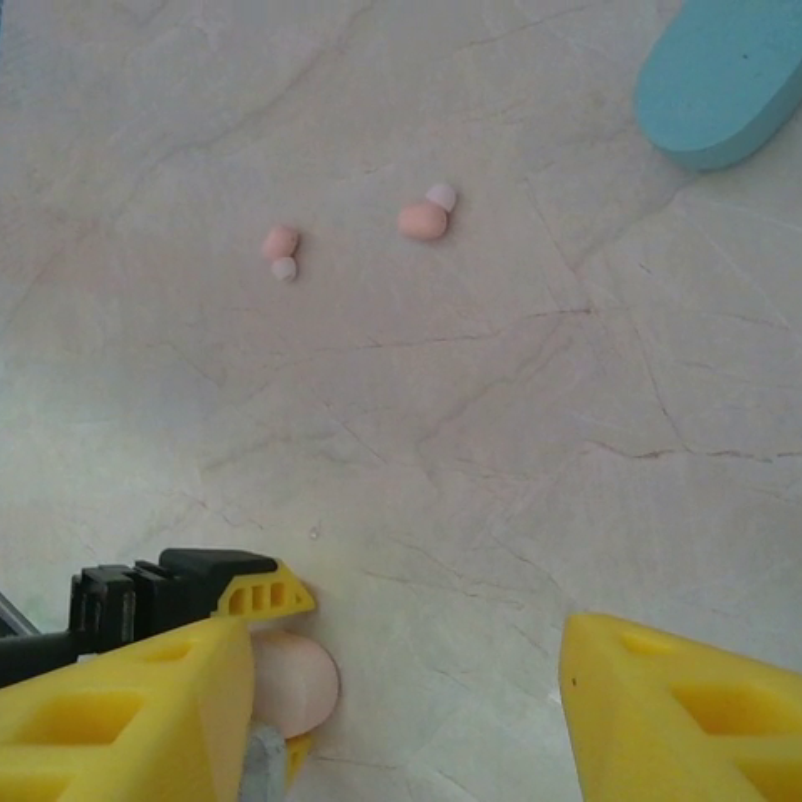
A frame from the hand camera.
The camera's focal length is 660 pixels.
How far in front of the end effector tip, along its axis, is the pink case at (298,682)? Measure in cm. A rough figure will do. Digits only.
13
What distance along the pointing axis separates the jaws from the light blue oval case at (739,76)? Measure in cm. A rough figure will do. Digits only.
13
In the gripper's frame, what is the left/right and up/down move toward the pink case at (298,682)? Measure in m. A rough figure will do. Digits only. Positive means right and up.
[-0.04, -0.16]
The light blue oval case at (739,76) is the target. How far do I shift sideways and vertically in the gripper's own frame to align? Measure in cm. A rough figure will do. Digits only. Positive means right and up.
[9, 7]
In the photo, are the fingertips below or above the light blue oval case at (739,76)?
below
